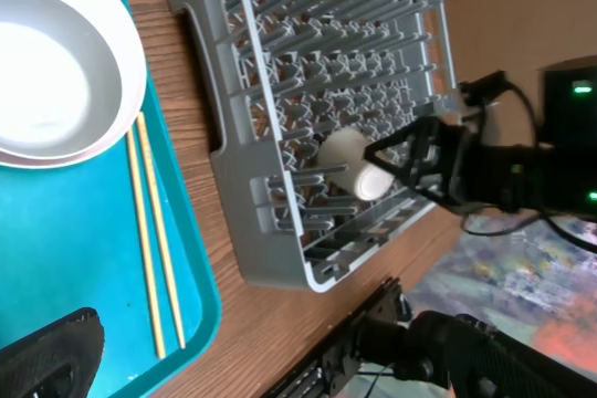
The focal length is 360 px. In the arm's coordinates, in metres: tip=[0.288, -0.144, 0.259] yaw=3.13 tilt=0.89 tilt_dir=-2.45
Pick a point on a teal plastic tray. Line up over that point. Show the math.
Teal plastic tray: pixel (32, 252)
Spot straight below the gripper: (45, 257)
Gap right in the image ≈ -0.010 m
Gap up in the image ≈ 0.004 m
Image right, in the arm's axes = (cos(yaw), sin(yaw)) = (cos(3.13), sin(3.13)) = (-1.000, 0.012)
Image up, in the arm's axes = (-sin(yaw), cos(yaw)) = (-0.012, -1.000)
Move = gap right × image right + gap up × image up = -0.010 × (-1.000, 0.012) + 0.004 × (-0.012, -1.000) = (0.010, -0.004) m
New position = tip + move = (0.288, -0.144) + (0.010, -0.004) = (0.298, -0.148) m
Distance to move = √(0.010² + (-0.004)²) = 0.011 m
Lined up before moving (within 0.02 m)? 0.011 < 0.02, so yes
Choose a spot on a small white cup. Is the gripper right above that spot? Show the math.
Small white cup: pixel (364, 180)
Spot straight below the gripper: (45, 257)
Gap right in the image ≈ 0.302 m
Gap up in the image ≈ 0.082 m
Image right, in the arm's axes = (cos(yaw), sin(yaw)) = (cos(3.13), sin(3.13)) = (-1.000, 0.012)
Image up, in the arm's axes = (-sin(yaw), cos(yaw)) = (-0.012, -1.000)
Move = gap right × image right + gap up × image up = 0.302 × (-1.000, 0.012) + 0.082 × (-0.012, -1.000) = (-0.303, -0.078) m
New position = tip + move = (0.288, -0.144) + (-0.303, -0.078) = (-0.015, -0.222) m
Distance to move = √((-0.303)² + (-0.078)²) = 0.313 m
Lined up (within 0.02 m)? 0.313 ≥ 0.02, so no
